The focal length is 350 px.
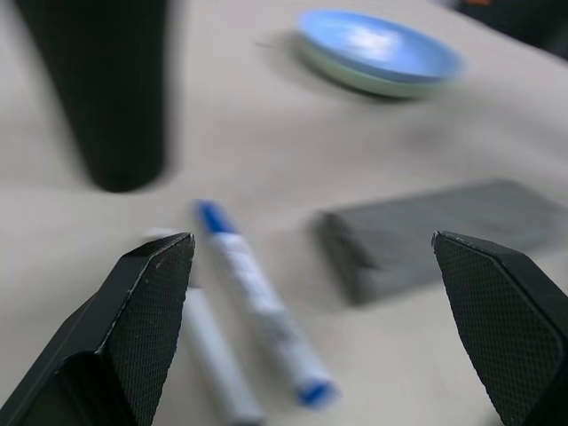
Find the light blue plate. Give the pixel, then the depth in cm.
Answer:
(382, 54), 41.2 cm

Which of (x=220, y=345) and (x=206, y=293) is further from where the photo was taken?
(x=206, y=293)

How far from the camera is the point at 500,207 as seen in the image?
21.6 cm

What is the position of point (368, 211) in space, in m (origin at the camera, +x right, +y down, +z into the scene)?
(0.046, -0.002, 0.195)

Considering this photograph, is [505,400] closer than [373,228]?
Yes

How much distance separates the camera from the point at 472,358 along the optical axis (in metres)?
0.082

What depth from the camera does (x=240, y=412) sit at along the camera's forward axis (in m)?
0.138

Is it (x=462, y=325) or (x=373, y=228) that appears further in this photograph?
(x=373, y=228)

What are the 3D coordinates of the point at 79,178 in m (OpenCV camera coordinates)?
(-0.129, -0.023, 0.215)

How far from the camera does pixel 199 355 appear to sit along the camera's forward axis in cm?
15.4

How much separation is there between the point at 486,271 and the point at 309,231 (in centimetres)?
14.2

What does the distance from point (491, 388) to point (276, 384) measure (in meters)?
0.098

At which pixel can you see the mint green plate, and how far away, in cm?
[355, 82], 34.7 cm

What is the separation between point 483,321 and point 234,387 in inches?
4.08

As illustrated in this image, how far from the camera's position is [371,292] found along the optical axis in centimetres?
17.2

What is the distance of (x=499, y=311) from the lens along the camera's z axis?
0.071 metres

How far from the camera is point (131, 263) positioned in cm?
7.3

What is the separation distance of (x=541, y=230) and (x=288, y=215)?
0.511 ft

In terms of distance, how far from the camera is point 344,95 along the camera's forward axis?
34.6 centimetres
